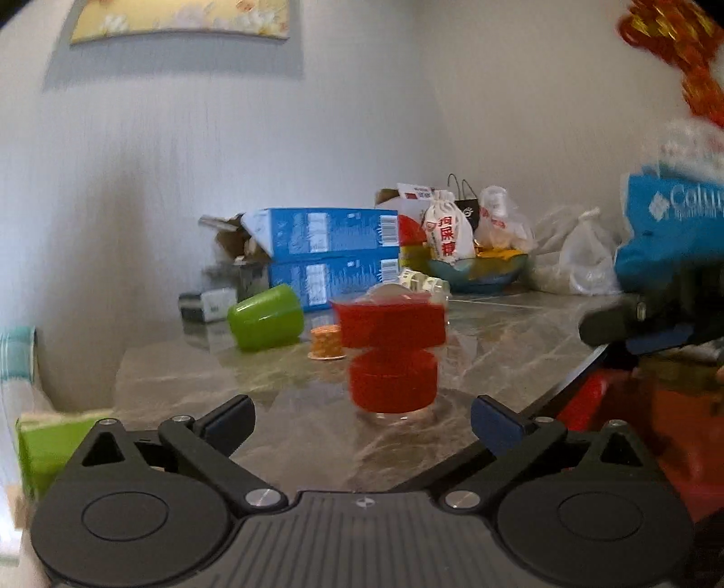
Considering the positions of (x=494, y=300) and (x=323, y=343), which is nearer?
(x=323, y=343)

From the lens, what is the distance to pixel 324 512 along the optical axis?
55 millimetres

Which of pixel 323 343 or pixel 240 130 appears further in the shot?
pixel 240 130

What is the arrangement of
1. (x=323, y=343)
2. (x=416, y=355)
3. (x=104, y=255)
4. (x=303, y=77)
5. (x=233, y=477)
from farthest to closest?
(x=303, y=77), (x=104, y=255), (x=323, y=343), (x=416, y=355), (x=233, y=477)

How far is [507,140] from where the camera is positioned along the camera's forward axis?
1.009 m

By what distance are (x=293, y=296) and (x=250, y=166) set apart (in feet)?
1.905

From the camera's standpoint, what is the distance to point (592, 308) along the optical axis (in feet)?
1.509

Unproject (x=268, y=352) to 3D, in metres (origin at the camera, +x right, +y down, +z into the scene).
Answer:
(-0.110, 0.040, 0.385)

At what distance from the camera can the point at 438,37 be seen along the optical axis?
106.8cm

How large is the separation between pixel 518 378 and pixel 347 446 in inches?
5.84

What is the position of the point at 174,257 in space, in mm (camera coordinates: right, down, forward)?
(-455, -148, 722)

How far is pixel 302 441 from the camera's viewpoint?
18.7 centimetres

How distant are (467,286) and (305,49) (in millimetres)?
930

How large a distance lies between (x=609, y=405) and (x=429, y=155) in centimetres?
107.6

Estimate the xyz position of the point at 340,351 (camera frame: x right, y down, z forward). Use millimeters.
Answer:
(-22, 33, 343)

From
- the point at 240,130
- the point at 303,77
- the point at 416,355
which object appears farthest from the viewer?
the point at 303,77

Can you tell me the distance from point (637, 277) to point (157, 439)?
2.566 feet

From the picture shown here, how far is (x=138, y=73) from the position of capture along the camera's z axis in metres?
0.566

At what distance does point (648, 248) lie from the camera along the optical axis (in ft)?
1.601

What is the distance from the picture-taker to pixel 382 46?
1015 millimetres

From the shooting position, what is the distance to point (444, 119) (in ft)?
3.927

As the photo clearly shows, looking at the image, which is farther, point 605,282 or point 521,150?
point 521,150

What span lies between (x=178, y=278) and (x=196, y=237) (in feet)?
0.365
